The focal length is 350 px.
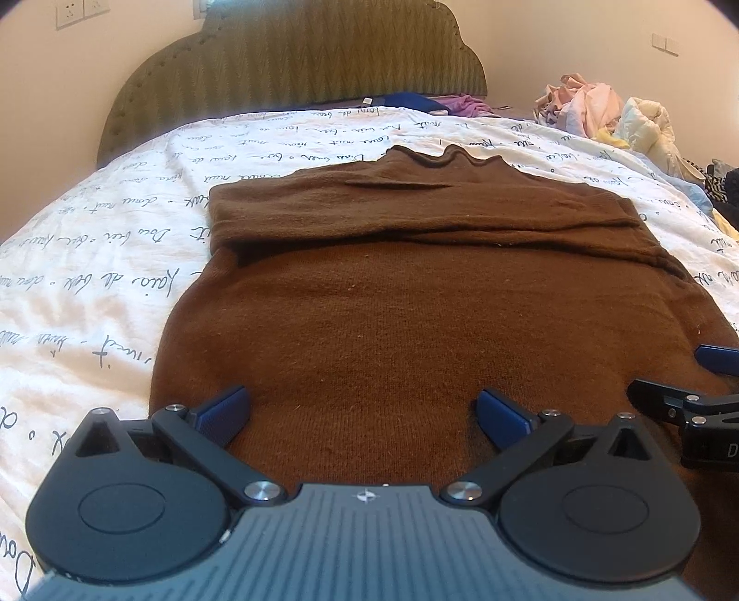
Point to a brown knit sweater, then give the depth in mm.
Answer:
(416, 296), 187 mm

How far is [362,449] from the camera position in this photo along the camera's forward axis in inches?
4.67

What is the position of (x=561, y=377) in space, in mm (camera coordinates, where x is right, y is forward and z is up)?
(95, 143, -31)

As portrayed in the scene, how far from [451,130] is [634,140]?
560 mm

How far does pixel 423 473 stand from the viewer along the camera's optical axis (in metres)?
0.111

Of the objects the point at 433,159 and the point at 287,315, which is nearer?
the point at 287,315

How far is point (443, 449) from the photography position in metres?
0.118

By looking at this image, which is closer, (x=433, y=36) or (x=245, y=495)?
(x=245, y=495)

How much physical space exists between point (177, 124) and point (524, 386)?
42.70 inches

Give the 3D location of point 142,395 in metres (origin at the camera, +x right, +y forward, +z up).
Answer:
(-0.103, 0.134, -0.039)

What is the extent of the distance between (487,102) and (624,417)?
7.977 ft

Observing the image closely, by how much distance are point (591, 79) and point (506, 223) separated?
1947mm

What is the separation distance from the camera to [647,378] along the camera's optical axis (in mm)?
138

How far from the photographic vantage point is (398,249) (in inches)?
8.79

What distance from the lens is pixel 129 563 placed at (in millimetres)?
33

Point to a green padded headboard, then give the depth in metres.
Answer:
(296,60), 0.956 metres

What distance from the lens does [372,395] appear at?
13.7 centimetres

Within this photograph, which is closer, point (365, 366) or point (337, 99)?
point (365, 366)

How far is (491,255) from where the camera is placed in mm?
224
